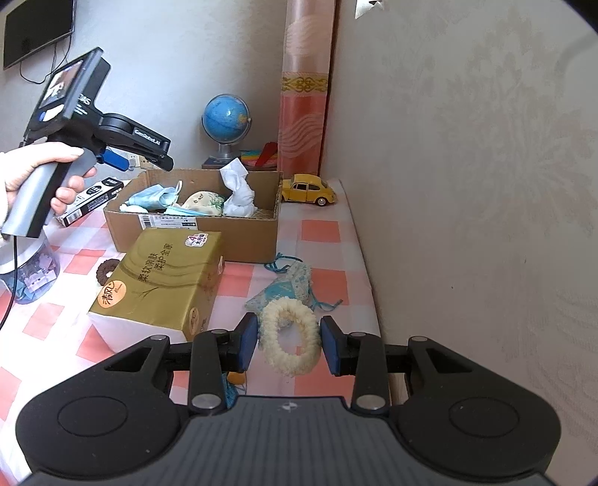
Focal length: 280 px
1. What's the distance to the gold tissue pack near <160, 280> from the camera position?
~22cm
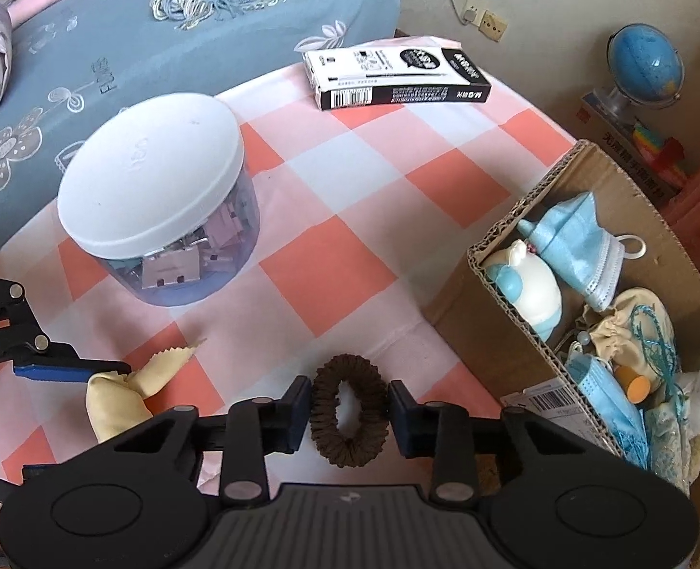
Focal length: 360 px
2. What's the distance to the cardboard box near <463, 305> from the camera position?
~14cm
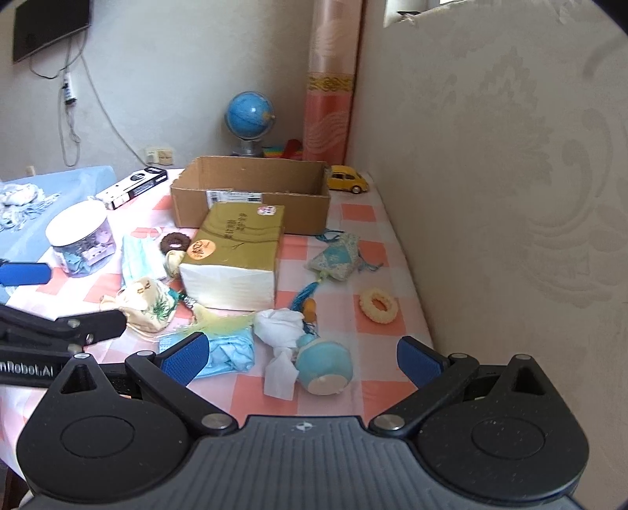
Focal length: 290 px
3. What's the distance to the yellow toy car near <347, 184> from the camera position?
~54cm
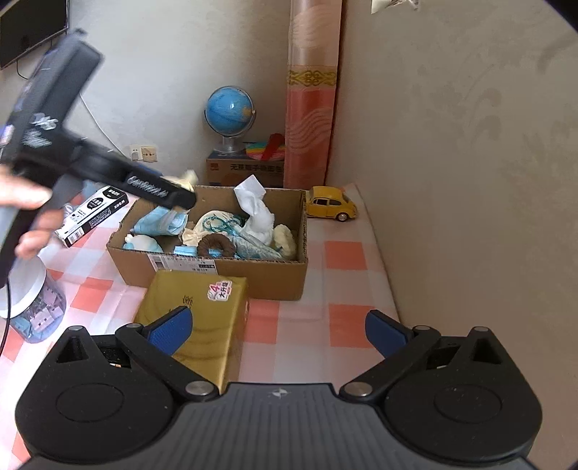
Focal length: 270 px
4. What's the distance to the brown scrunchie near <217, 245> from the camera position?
~29cm
